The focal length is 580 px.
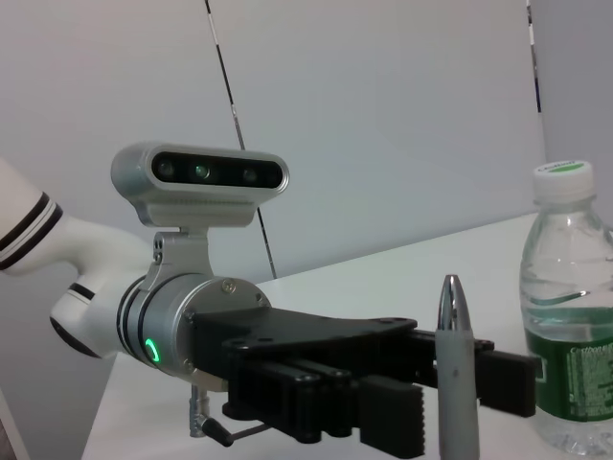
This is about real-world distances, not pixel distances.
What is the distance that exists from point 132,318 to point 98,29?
511mm

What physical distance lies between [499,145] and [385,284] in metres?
0.27

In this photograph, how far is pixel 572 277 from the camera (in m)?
0.33

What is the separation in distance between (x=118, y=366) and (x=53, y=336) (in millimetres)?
204

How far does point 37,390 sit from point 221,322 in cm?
66.5

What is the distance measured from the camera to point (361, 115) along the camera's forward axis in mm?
754

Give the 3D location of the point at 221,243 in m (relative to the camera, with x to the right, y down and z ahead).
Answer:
(-0.122, 0.017, 0.777)

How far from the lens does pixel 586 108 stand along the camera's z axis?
2.246 ft

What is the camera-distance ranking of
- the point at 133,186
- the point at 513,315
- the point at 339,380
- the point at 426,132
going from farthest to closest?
the point at 426,132
the point at 513,315
the point at 133,186
the point at 339,380

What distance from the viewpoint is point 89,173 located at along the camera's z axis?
0.73 meters

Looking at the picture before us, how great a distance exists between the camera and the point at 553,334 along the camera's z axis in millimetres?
337

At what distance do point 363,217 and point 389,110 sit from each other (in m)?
0.14

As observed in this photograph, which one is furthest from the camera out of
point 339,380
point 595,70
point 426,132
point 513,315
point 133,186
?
point 426,132

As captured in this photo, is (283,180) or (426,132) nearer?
(283,180)

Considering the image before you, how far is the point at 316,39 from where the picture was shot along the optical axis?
2.368 feet

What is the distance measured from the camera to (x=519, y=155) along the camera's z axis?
0.79 m

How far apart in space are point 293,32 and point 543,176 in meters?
0.47

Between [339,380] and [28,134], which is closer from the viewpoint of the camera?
[339,380]

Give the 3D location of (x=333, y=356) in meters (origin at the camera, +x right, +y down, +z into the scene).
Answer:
(0.007, 0.045, 0.209)

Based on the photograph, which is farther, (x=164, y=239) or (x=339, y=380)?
(x=164, y=239)

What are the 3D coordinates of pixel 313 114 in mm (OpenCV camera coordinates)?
(1, -151, 746)

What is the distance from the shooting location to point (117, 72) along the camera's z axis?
0.70m

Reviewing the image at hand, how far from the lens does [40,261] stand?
0.36m
